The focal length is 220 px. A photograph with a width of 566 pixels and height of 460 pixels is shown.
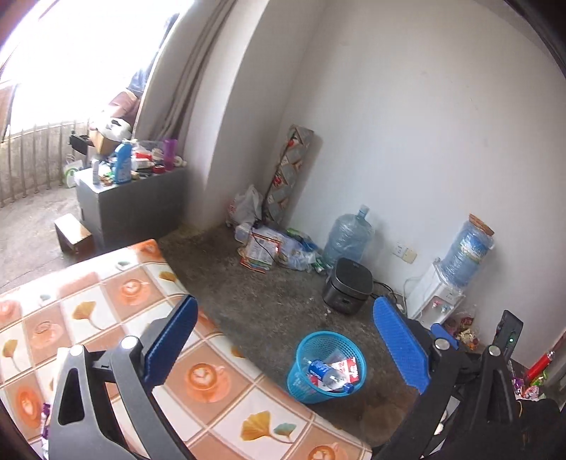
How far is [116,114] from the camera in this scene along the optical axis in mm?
908

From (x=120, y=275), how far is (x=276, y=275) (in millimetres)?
970

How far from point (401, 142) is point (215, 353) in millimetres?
1467

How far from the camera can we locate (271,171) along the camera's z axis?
5.172 feet

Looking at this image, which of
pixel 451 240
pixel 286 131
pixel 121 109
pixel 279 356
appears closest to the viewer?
pixel 279 356

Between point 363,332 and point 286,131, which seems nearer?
point 363,332

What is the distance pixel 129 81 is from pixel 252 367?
1.82 m

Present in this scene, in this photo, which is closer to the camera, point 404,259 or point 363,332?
point 363,332

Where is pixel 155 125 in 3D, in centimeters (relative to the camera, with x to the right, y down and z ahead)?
(-77.7, -68.2, 103.1)

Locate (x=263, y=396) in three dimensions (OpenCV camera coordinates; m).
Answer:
(-0.027, 0.219, 0.240)

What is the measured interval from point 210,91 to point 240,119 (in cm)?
25.6

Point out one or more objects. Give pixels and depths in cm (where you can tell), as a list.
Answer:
- grey concrete floor (262,311): 97.7 cm
- round blue mesh plastic basket (307,354)
- red-and-white printed wrapper (348,367): 61.9 cm

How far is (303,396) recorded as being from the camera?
1.940ft

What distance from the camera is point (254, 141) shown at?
1351 mm

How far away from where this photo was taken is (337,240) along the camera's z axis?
133.0cm

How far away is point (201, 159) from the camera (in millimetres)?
1152

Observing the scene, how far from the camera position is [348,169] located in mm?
1376

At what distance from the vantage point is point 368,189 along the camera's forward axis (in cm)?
135.8
